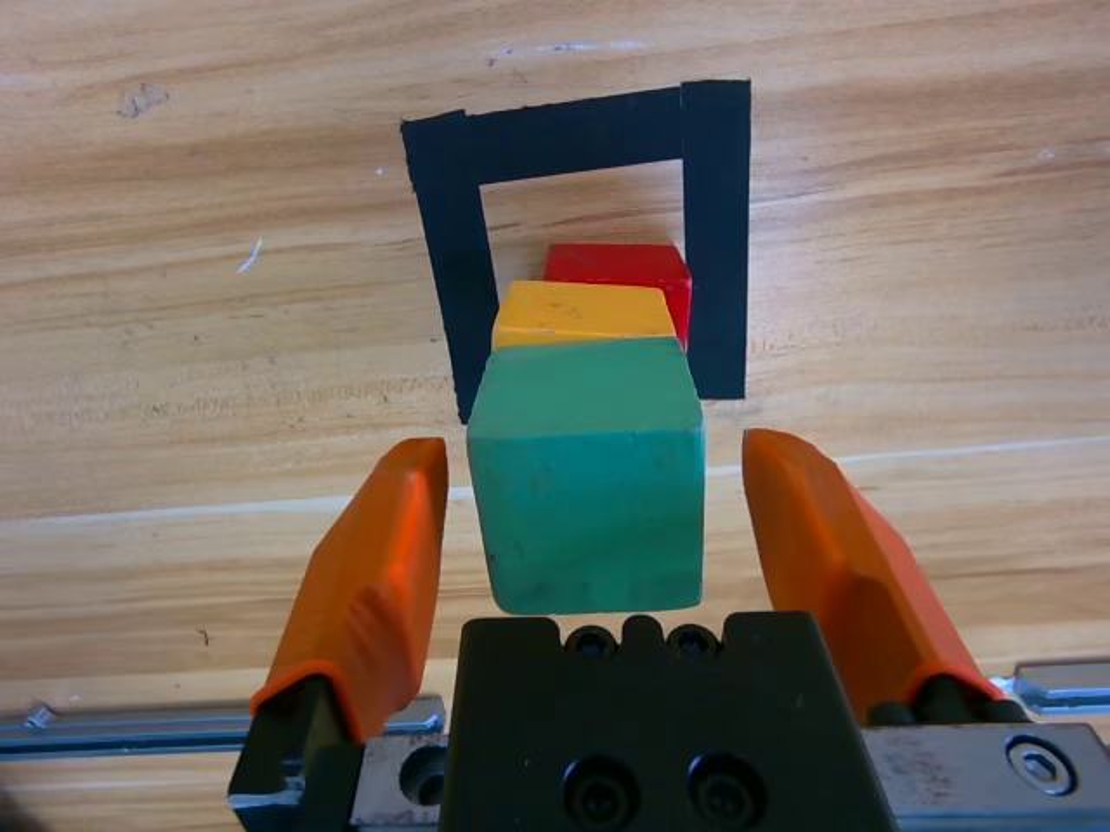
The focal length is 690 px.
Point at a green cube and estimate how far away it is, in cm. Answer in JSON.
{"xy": [587, 432], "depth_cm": 11.1}
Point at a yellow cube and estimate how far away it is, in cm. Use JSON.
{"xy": [541, 312], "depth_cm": 15.4}
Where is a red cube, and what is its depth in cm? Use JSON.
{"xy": [656, 267], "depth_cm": 19.4}
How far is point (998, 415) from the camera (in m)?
0.240
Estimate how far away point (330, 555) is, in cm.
10.3
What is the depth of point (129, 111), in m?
0.203
